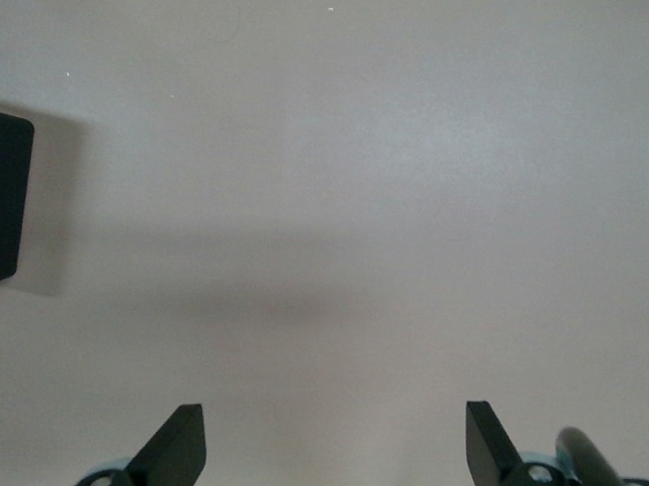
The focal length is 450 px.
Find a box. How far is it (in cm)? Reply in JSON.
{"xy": [9, 194], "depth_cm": 58.0}
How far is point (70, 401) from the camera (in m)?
0.669
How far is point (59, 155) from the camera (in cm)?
61.2
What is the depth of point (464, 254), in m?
0.627
